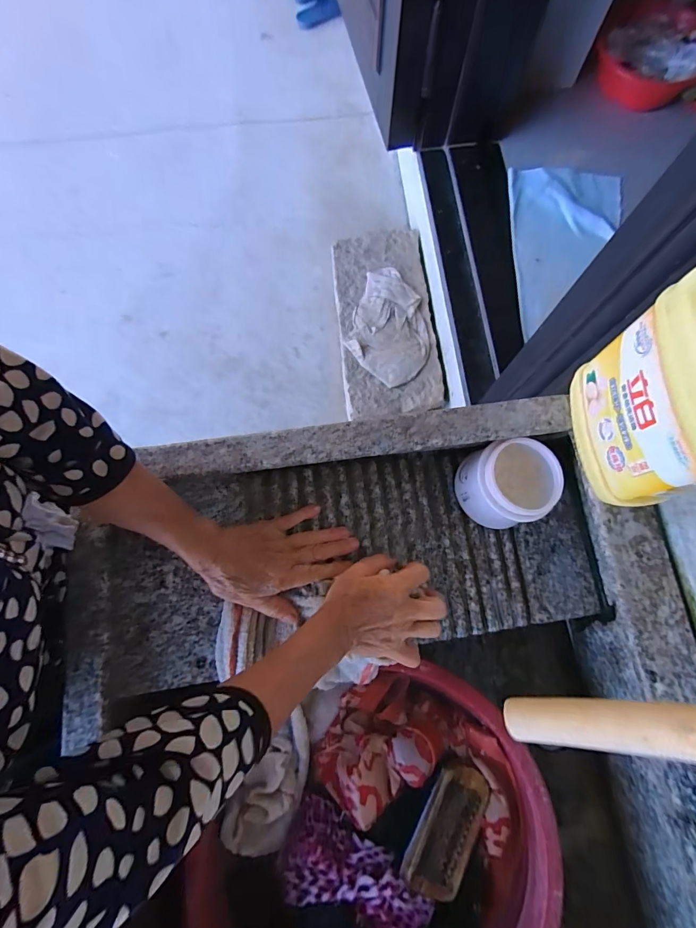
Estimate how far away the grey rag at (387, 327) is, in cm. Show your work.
Edges: (388, 267), (388, 388)
Actual span: about 34.9 cm
Span in pixels = 388 - 267 = 121 px
Focal length: about 410 px
Distance = focal length * actual span / span in pixels = 410 * 34.9 / 121 = 118.3 cm
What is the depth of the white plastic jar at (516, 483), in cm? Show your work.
Edges: (454, 483), (564, 483)
Actual span: about 12.6 cm
Span in pixels = 564 - 454 = 110 px
Distance = focal length * actual span / span in pixels = 410 * 12.6 / 110 = 47.0 cm
